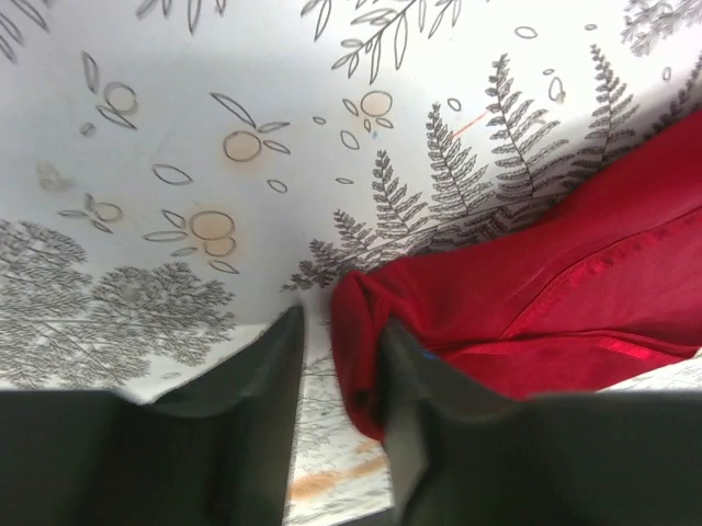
* **the red napkin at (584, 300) left or right of hand:** Right.
* **fingertips to the red napkin along approach axis:** 23 millimeters.
